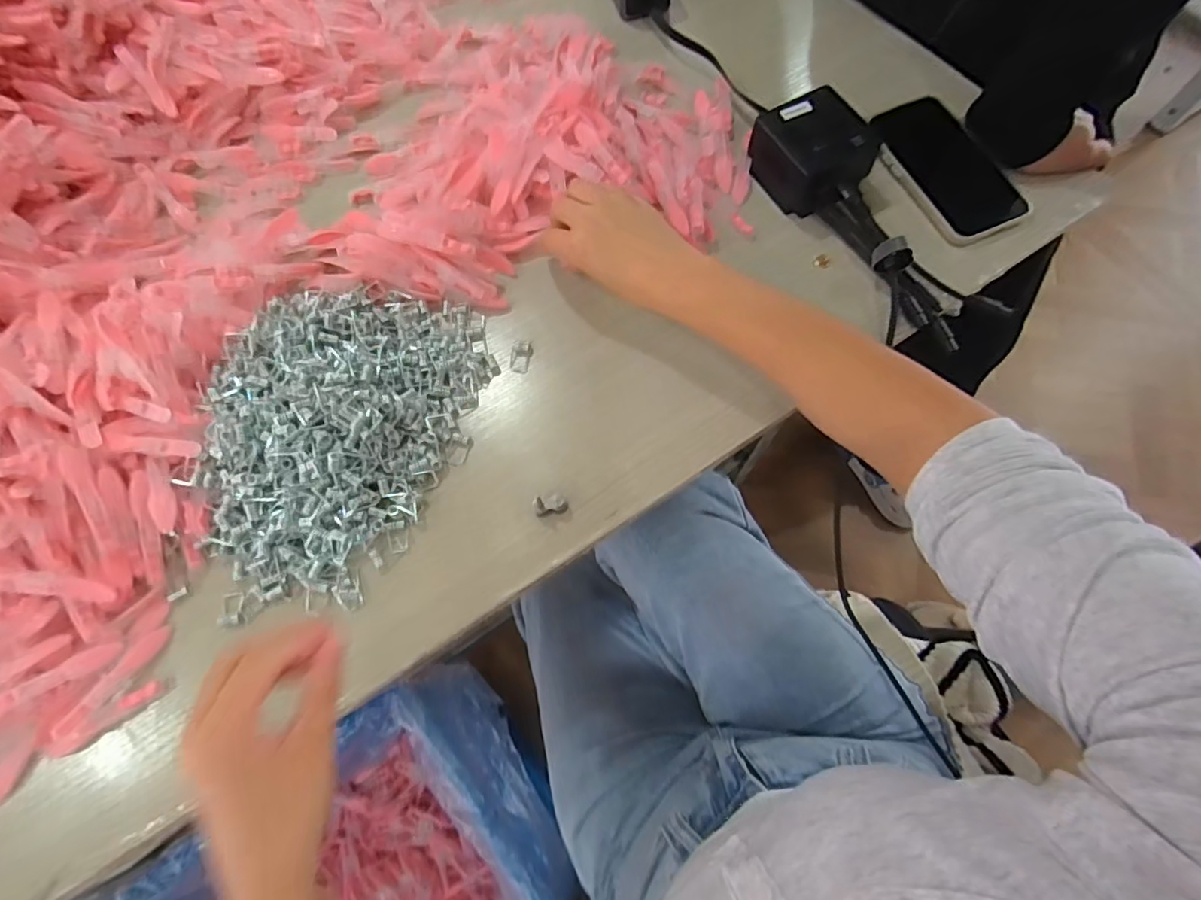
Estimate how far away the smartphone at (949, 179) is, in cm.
46.3
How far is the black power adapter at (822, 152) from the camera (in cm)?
46.2
